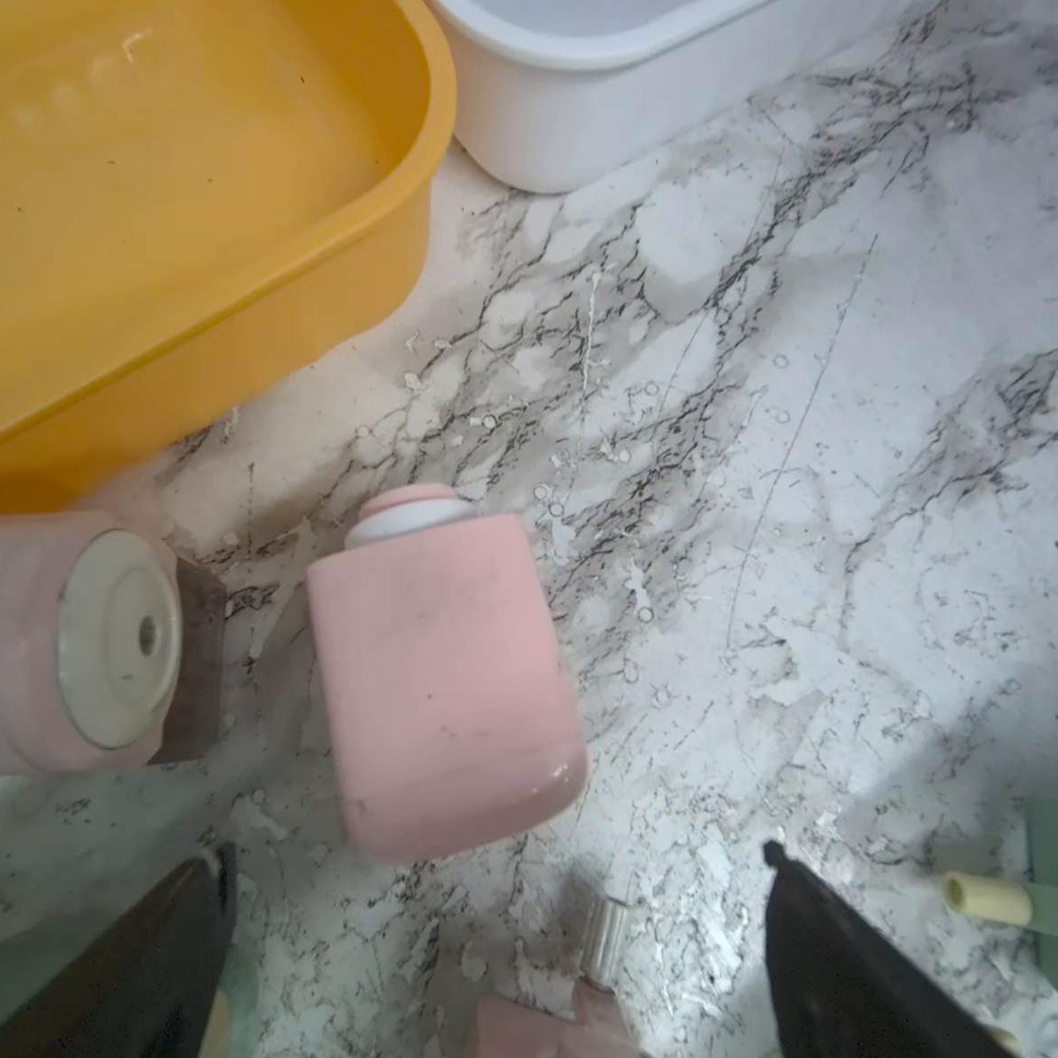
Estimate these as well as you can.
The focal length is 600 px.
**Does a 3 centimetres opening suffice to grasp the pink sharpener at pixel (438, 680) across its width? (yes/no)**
No.

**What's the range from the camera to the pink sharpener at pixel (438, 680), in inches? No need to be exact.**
5

